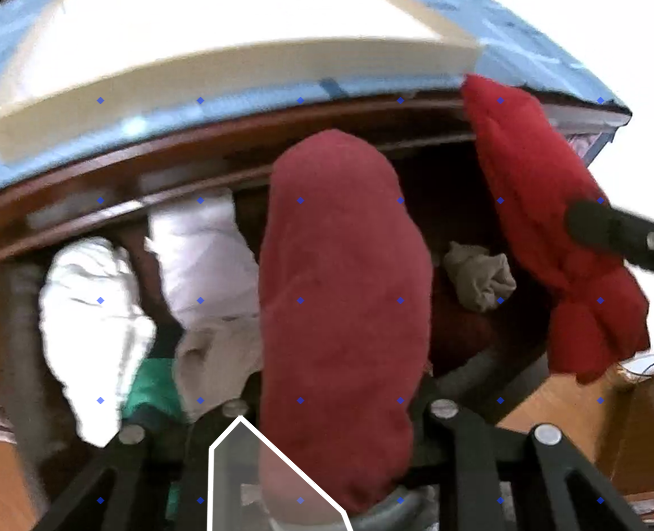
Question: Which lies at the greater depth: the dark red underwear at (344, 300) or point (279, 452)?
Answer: the dark red underwear at (344, 300)

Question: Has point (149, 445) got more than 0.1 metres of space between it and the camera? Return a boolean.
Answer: false

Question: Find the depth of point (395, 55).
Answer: 0.196 metres

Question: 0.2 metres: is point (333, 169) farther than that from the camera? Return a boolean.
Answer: false

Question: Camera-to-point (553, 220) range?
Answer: 0.146 metres

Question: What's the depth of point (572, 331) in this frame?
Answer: 0.148 metres

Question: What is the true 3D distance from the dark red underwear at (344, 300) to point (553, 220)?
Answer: 0.128 metres

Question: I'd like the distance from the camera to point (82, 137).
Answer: 0.134 metres

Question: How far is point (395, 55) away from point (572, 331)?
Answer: 0.200 metres

